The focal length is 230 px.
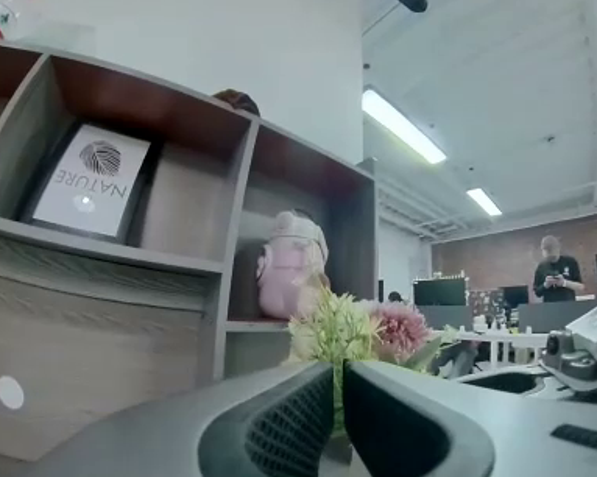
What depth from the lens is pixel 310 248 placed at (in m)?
0.393

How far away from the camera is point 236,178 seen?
36.3 cm

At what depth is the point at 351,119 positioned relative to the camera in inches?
29.25

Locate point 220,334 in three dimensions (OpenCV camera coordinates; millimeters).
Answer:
(-105, 125, 296)

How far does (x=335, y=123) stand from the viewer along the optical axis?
692 mm

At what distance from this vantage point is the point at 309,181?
535 mm

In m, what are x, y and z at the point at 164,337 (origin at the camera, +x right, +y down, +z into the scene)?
(-0.232, 0.164, 0.366)

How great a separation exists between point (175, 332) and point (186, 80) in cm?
51.5

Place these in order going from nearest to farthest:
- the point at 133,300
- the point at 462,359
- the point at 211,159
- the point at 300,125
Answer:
the point at 133,300 < the point at 211,159 < the point at 300,125 < the point at 462,359

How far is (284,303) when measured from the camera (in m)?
0.361

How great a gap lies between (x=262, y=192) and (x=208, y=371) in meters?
0.360

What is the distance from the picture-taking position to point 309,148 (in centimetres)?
41.8

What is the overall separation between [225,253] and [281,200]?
0.252 meters

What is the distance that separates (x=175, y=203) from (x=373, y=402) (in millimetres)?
443

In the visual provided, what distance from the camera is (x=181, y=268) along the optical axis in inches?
12.04

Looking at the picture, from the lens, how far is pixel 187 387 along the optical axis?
14.33 inches

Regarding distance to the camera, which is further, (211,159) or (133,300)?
(211,159)

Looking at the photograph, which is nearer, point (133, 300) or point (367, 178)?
point (133, 300)

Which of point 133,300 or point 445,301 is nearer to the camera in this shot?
point 133,300

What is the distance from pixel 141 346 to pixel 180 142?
365mm

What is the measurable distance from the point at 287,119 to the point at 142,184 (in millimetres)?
382

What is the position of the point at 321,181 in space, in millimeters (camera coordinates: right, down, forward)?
(51, -131, 529)

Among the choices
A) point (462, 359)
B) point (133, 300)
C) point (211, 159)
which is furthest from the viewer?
point (462, 359)
